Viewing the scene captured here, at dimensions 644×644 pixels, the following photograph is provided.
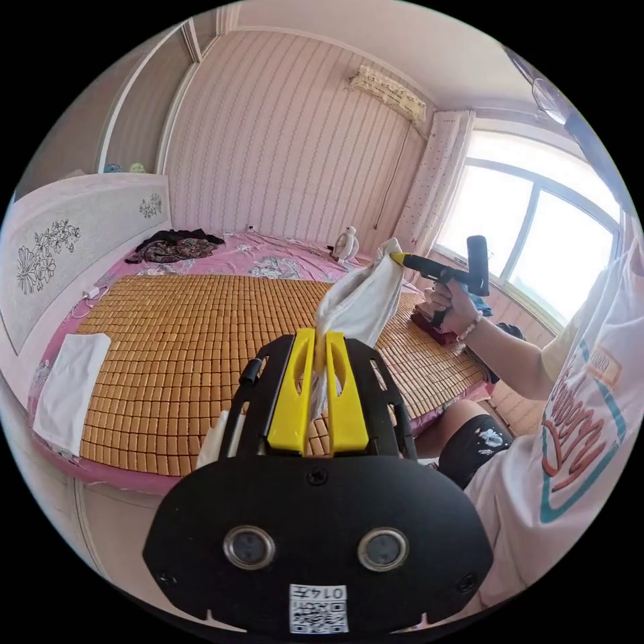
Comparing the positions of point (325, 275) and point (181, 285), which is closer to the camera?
point (181, 285)

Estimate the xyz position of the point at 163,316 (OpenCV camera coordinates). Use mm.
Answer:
(-768, -62, 704)

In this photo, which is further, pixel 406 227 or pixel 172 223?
pixel 406 227

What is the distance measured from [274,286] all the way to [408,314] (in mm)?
1043

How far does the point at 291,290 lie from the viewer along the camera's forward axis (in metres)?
1.216

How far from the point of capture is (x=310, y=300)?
118.2cm

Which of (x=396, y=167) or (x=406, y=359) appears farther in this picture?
(x=396, y=167)

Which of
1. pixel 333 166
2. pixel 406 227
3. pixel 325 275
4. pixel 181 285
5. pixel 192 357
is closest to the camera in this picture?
pixel 192 357

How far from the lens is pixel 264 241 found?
2.070 metres

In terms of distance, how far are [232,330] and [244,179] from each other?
2.329 metres

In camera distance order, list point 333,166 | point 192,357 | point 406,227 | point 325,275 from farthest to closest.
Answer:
1. point 406,227
2. point 333,166
3. point 325,275
4. point 192,357

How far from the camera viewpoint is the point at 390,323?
1.221 metres

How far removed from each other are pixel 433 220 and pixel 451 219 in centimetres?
39.3

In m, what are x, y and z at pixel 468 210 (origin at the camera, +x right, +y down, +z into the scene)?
(2.186, -1.801, 2.004)

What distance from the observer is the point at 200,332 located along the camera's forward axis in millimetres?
709

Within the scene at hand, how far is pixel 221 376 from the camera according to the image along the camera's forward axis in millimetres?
586

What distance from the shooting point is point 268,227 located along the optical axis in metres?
2.396

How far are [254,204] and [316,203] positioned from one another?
886 mm

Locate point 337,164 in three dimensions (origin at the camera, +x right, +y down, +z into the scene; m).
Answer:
(0.195, -2.367, 2.095)

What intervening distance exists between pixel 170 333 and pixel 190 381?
0.956 ft

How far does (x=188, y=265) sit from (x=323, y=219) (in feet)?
6.901

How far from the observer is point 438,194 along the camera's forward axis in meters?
2.120

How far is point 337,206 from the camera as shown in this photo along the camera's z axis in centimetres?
252.4
